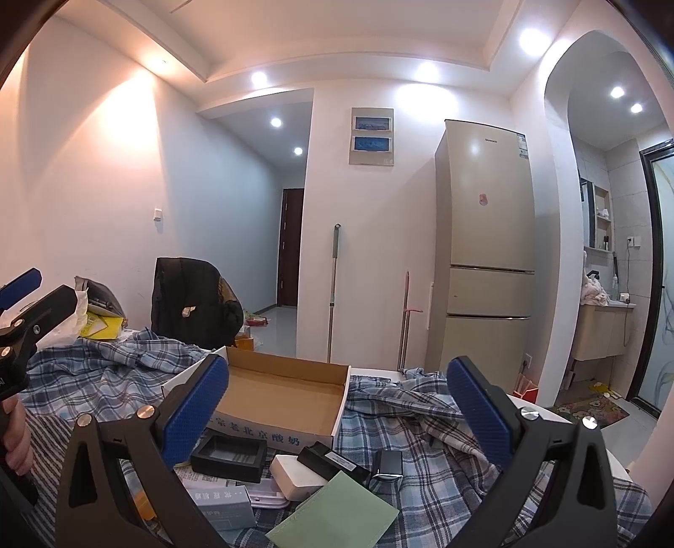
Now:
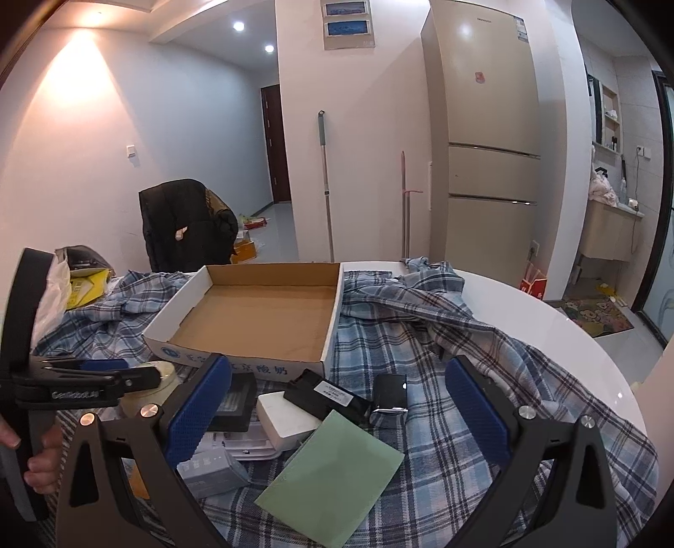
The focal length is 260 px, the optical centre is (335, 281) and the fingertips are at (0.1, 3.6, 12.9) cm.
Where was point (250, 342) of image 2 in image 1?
[262, 418]
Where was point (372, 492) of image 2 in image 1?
[371, 537]
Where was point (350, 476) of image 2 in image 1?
[352, 523]
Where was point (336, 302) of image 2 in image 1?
[345, 394]
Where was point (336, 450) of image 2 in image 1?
[342, 500]
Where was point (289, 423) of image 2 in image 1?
[302, 477]
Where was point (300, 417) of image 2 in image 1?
[311, 475]
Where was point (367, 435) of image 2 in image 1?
[369, 492]
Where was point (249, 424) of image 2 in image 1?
[260, 479]
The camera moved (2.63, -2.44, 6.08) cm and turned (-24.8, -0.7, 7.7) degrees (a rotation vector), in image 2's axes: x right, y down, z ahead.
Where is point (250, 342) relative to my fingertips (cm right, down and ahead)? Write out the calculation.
In image 1: (262, 418)
Lens distortion: too large to triangulate
Estimated depth ≈ 30.4 cm
Right of the camera ≈ -10.7 cm
Down from the camera ≈ 7.6 cm
Offset = (right, down, depth) − fingertips = (-10.7, 7.6, 30.4) − (0.1, 3.6, 12.9) = (-10.8, 4.0, 17.5) cm
Between the fingers? no
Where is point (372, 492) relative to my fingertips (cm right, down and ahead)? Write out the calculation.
In image 1: (371, 537)
Lens distortion: too large to triangulate
Estimated depth ≈ 13.9 cm
Right of the camera ≈ 2.6 cm
Down from the camera ≈ 15.2 cm
Offset = (right, down, depth) − fingertips = (2.6, 15.2, 13.9) − (0.1, 3.6, 12.9) = (2.5, 11.6, 1.0) cm
Between the fingers? no
